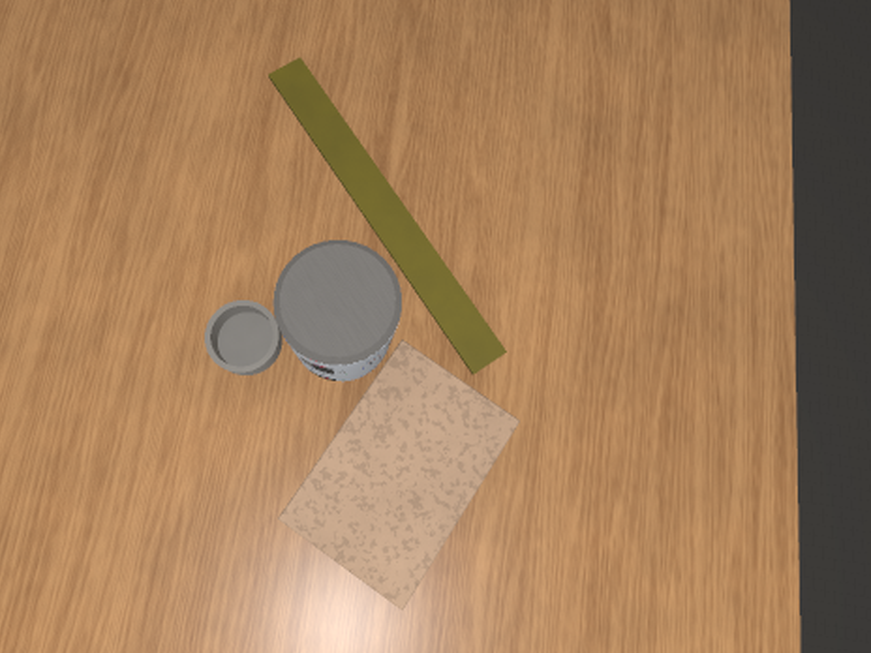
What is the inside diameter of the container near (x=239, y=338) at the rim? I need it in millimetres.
43 mm

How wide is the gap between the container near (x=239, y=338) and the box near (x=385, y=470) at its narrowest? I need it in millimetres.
69 mm

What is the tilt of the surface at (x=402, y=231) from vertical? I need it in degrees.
90 deg

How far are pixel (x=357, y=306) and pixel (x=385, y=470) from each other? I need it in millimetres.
107 mm

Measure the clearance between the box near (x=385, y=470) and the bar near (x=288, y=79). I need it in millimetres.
19 mm

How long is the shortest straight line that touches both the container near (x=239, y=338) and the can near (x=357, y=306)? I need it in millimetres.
7 mm

